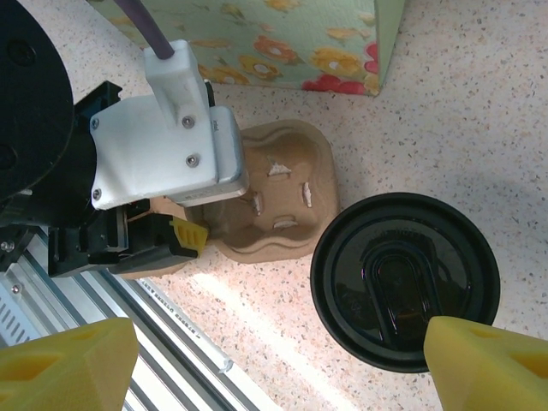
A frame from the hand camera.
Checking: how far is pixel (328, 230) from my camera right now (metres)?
0.178 metres
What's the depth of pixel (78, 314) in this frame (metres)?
0.342 metres
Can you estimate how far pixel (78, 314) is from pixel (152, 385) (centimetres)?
11.3 centimetres
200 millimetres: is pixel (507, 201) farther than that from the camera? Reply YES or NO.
YES
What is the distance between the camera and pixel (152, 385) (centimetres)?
30.1 centimetres
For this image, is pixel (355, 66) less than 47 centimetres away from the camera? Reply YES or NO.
YES
